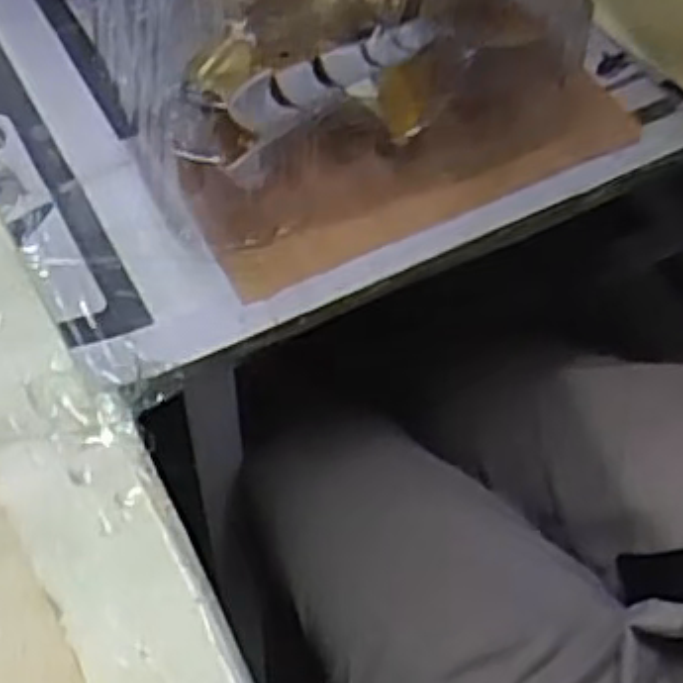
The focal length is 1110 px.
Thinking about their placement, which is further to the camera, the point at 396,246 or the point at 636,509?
the point at 636,509

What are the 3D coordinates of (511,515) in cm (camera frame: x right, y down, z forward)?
(9.6, 10.0, 64.7)

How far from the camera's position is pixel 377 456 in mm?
654

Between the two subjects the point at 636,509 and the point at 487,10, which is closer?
the point at 487,10

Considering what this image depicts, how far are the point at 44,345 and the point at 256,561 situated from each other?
0.295m

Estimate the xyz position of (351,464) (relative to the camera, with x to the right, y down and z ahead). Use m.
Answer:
(0.005, 0.071, 0.643)

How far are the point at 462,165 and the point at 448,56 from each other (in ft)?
0.177

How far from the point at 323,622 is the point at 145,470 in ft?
0.741

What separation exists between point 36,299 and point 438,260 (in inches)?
7.01

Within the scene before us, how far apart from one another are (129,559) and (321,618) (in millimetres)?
232

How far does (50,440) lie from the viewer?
43.4 cm

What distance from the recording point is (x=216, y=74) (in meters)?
0.476

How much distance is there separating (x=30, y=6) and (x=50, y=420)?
0.263 m

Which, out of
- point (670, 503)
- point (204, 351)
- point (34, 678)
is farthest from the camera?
point (670, 503)

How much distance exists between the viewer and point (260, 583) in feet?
2.330

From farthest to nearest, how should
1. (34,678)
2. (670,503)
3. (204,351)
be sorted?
(670,503) > (204,351) > (34,678)

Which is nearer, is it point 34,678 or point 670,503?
point 34,678

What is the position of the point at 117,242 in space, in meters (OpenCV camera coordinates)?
(-0.102, -0.045, 0.498)

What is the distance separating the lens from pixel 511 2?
49.5 cm

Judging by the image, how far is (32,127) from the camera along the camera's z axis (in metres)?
0.534

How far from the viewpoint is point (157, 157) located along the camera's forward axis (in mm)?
520

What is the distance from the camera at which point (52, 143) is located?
1.739ft

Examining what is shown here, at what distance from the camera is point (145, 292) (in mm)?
484
